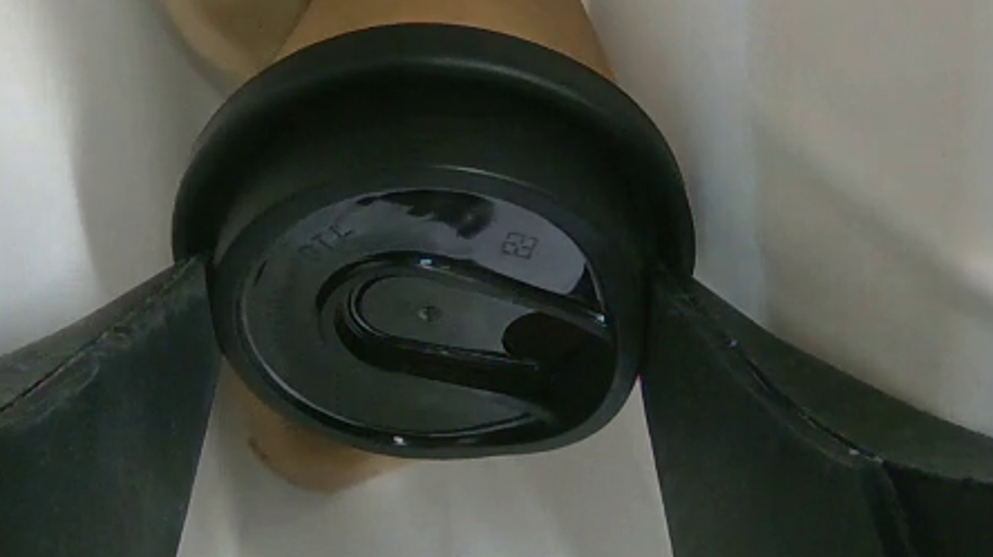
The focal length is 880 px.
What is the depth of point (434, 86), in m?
0.127
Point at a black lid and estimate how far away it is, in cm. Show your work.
Position in the image: (432, 213)
Opposite edges: (209, 126), (643, 344)
Span in pixels = √((643 − 209)² + (344 − 126)²) = 486 px
True span ≈ 7.4 cm
Depth = focal length × true span / span in pixels = 880 × 7.4 / 486 = 13.4 cm
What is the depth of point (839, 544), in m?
0.067
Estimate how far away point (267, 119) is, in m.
0.132
